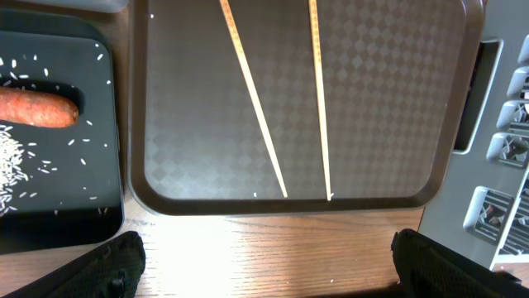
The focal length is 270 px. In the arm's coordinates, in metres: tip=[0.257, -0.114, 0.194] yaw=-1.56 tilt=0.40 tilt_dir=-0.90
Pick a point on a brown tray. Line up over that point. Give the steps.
Brown tray: pixel (399, 45)
Going straight down, the gripper lands at: (204, 142)
Gap right in the picture ~ 0.238 m
Gap up in the picture ~ 0.111 m
Picture right, in the arm's axes = (cos(yaw), sin(yaw)) = (cos(-1.56), sin(-1.56)) = (0.011, -1.000)
Picture up, in the arm's axes = (-sin(yaw), cos(yaw)) = (1.000, 0.011)
Move = gap right * picture right + gap up * picture up = 0.238 * (0.011, -1.000) + 0.111 * (1.000, 0.011) = (0.114, -0.237) m
Target = tip + move = (0.257, -0.114) + (0.114, -0.237) = (0.371, -0.351) m
Distance to move = sqrt(0.114**2 + (-0.237)**2) = 0.263 m
Lined up before the move (within 0.02 m)? 0.263 >= 0.02, so no
